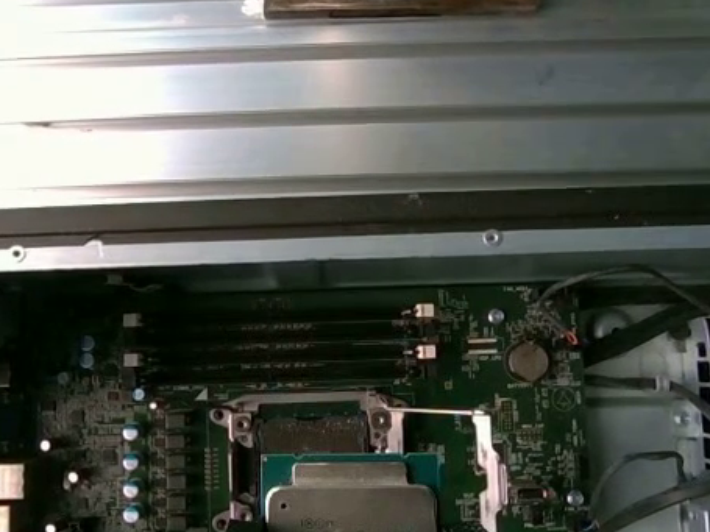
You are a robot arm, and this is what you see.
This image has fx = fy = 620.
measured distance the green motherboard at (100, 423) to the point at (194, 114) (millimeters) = 178
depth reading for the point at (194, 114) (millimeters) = 352
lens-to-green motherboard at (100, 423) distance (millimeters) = 311
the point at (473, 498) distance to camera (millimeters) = 313
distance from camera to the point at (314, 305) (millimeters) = 325
